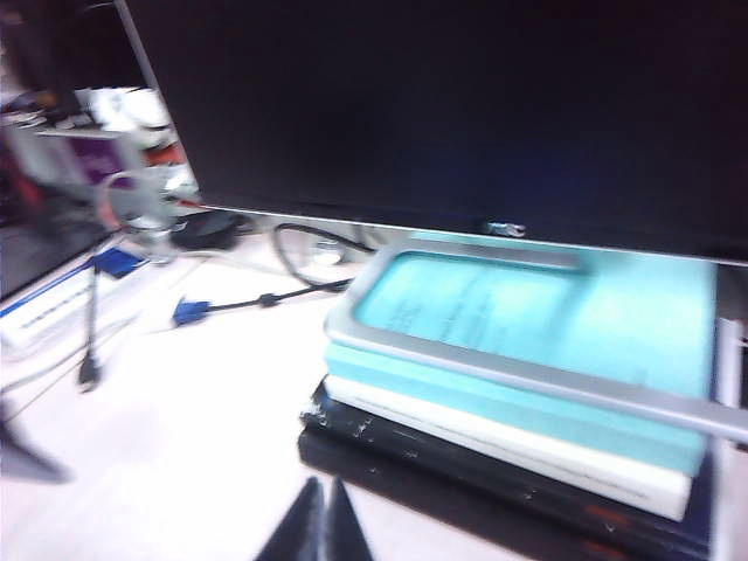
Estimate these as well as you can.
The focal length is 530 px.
Report fingertip-to-books near x=521, y=402 range.
Answer:
26.9 cm.
